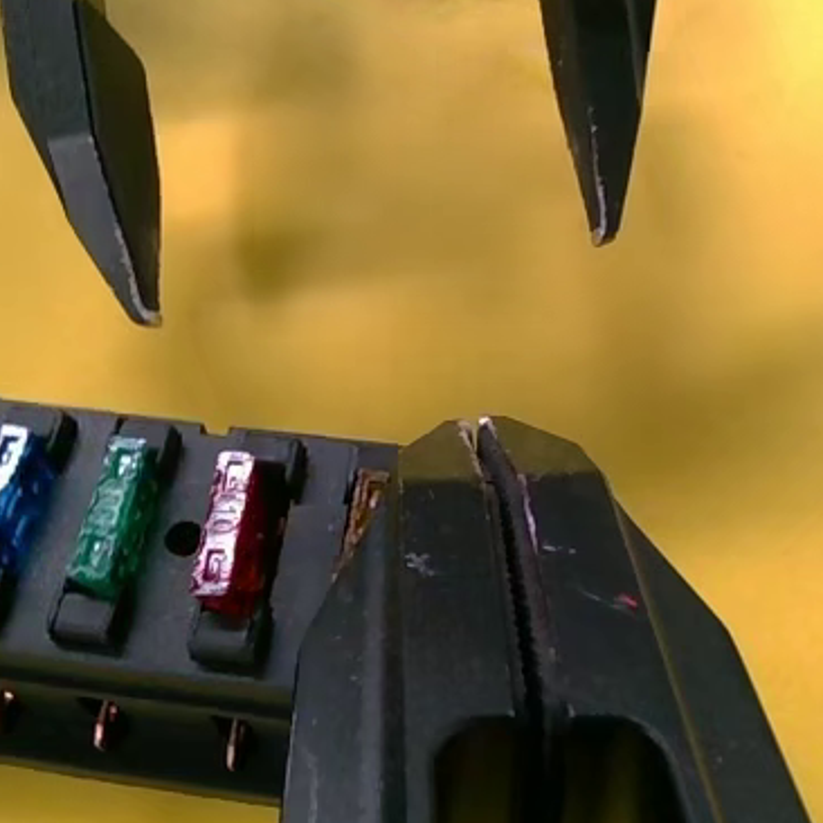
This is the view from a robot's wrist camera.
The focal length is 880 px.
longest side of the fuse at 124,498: 2 centimeters
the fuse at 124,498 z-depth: 12 centimeters
